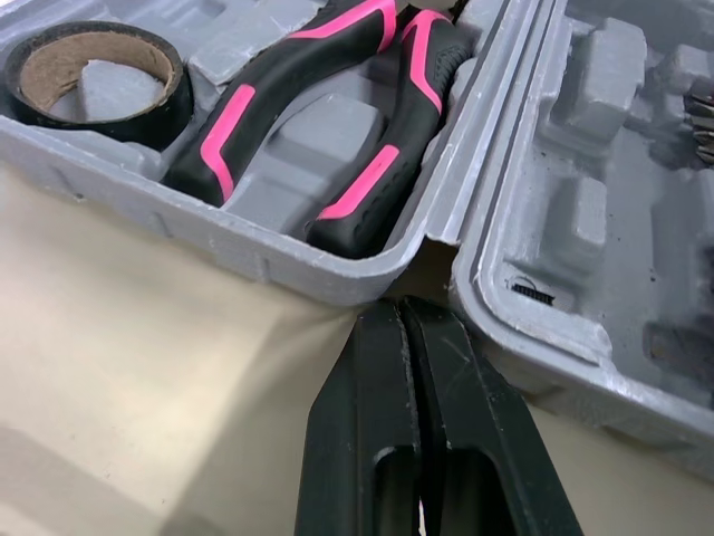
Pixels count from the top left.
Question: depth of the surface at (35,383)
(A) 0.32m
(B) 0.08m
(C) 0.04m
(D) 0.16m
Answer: B

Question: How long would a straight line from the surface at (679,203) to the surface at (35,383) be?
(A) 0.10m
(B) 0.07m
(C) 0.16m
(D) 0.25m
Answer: C

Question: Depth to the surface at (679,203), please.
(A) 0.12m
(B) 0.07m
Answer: A

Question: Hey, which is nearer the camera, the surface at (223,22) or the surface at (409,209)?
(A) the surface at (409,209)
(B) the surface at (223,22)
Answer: A

